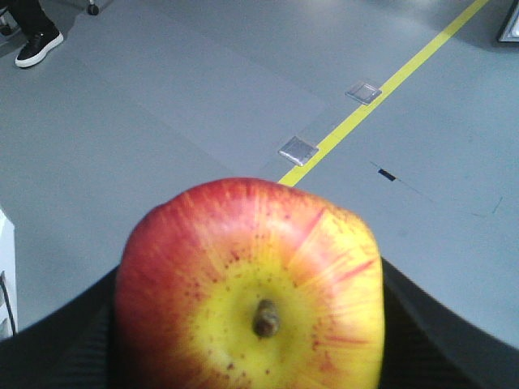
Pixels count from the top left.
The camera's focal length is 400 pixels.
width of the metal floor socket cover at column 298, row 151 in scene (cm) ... 11
